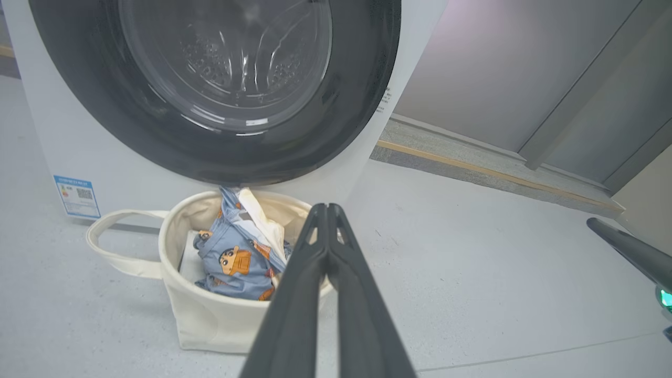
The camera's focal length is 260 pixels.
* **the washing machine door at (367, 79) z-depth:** 39 cm
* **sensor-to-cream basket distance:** 40 cm
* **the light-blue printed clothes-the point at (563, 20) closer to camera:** the light-blue printed clothes
